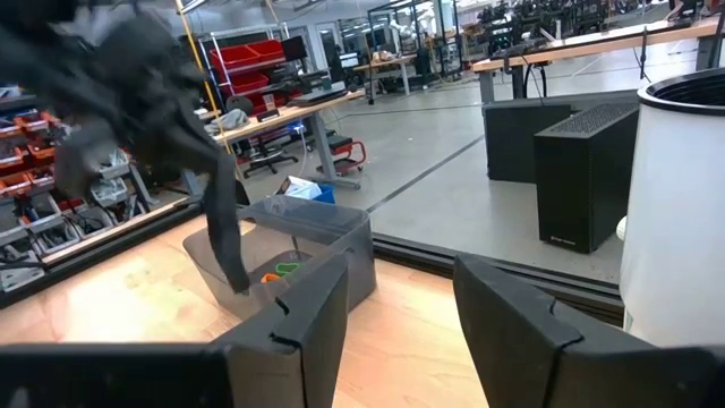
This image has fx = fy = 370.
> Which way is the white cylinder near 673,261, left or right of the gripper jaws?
Right.
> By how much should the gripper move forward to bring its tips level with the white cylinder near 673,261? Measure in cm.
1.8 centimetres.
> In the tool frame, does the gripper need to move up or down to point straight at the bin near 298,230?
Down.
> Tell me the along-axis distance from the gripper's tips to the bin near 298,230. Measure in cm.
34.8 centimetres.
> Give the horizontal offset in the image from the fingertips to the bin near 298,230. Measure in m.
Left by 0.099 metres.
